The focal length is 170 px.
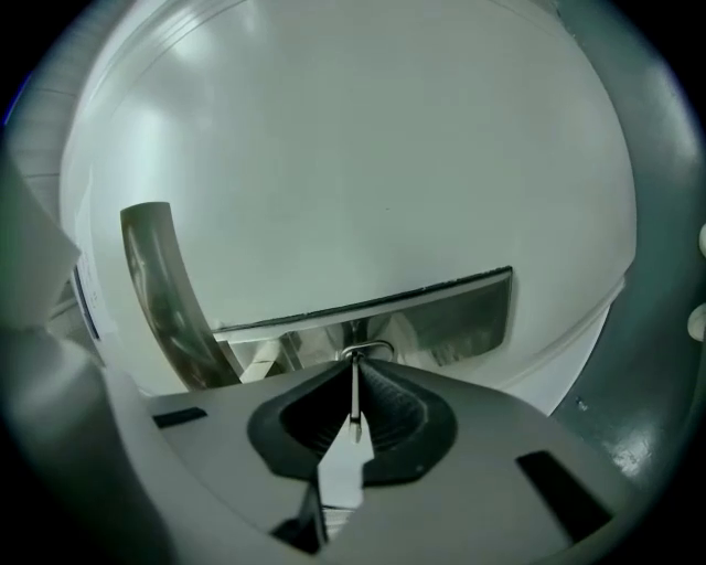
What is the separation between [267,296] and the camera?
0.465 feet

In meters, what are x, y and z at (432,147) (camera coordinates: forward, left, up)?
(0.111, -0.065, 0.110)

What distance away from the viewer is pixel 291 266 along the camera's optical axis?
0.136 meters

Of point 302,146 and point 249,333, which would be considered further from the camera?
point 249,333

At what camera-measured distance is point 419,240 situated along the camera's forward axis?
5.12 inches

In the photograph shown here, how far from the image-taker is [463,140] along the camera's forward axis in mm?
107

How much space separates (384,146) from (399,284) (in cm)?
11.4

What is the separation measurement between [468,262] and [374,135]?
13.4 cm

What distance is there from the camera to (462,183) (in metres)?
0.118

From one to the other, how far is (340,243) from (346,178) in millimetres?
52

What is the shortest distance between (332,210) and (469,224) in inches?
4.64

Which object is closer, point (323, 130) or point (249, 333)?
point (323, 130)

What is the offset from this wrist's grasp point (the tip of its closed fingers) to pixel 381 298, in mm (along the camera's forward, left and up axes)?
(36, -30, 37)

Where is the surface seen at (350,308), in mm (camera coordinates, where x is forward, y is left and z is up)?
(145, 4, -25)

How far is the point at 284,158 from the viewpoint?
11.3 cm

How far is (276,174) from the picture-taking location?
0.384ft

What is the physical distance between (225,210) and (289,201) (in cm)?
6.4

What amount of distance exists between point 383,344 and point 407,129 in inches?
7.43

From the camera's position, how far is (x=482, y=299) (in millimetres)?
142

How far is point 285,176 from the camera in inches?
4.62

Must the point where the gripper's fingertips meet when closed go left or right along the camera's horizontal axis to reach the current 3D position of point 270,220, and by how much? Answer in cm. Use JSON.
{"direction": "left", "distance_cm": 6.3}

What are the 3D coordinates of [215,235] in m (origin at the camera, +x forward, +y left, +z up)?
(0.129, 0.131, 0.041)

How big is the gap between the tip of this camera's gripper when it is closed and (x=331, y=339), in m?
0.043
